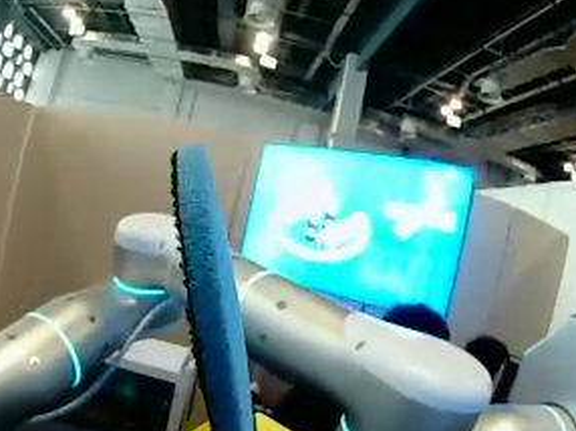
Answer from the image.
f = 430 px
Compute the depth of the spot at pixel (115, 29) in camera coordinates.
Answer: 6.40 m
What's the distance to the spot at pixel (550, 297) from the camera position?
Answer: 2.52 m
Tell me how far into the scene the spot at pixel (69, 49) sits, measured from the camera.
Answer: 6.82 m
